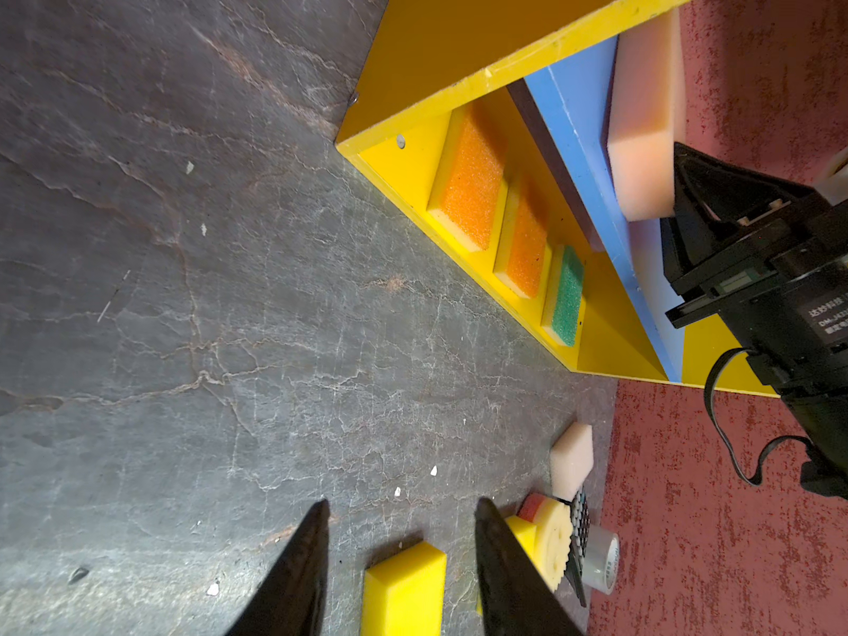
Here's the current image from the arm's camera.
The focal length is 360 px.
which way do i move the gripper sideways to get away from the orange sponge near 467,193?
left

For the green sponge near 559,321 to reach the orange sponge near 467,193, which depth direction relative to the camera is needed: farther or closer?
closer

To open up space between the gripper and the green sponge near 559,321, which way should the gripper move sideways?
left

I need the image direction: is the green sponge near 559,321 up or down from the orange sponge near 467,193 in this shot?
down

